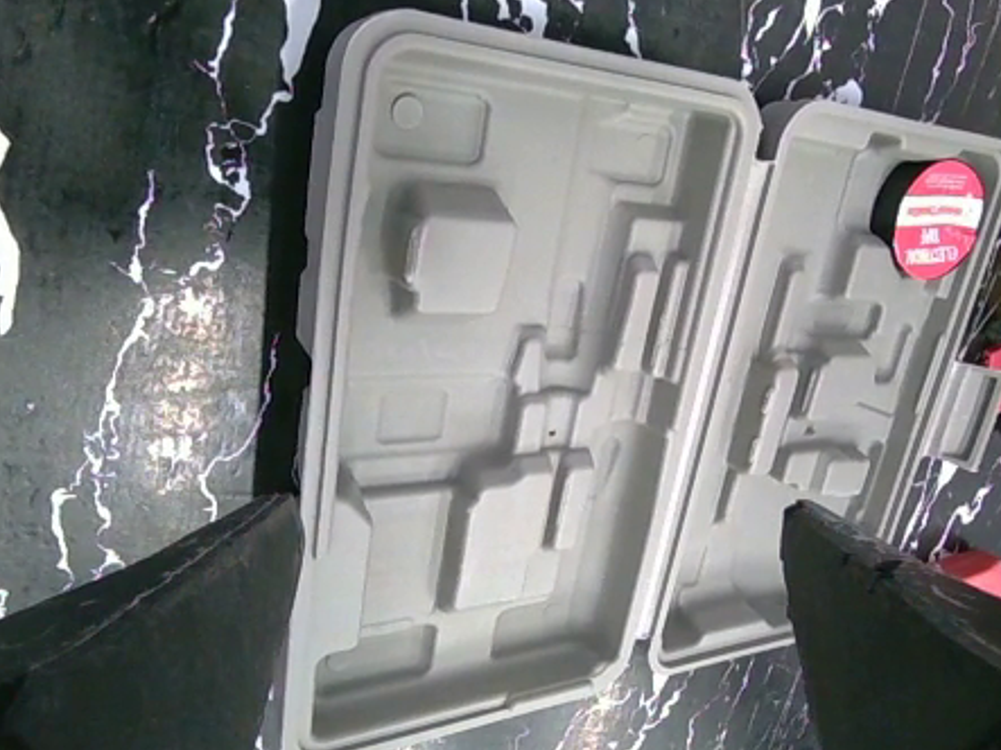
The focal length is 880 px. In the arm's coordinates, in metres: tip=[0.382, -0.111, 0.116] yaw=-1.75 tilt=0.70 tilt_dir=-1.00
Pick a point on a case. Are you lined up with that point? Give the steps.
Case: at (611, 324)
Going straight down, the gripper lands at: (339, 346)
Offset right in the picture ≈ 0.081 m
Offset up in the picture ≈ -0.006 m, ignoring height (the point only appears above the landing spot because of the viewpoint)
Picture right, in the arm's axes = (cos(yaw), sin(yaw)) = (cos(-1.75), sin(-1.75)) = (-0.178, -0.984)
Picture up, in the arm's axes = (-sin(yaw), cos(yaw)) = (0.984, -0.178)
Move = offset right × picture right + offset up × picture up = 0.081 × (-0.178, -0.984) + (-0.006) × (0.984, -0.178) = (-0.020, -0.079) m
New position = tip + move = (0.382, -0.111) + (-0.020, -0.079) = (0.362, -0.190) m
Length of the move = √((-0.020)² + (-0.079)²) = 0.081 m
Lined up (within 0.02 m)? 0.081 ≥ 0.02, so no
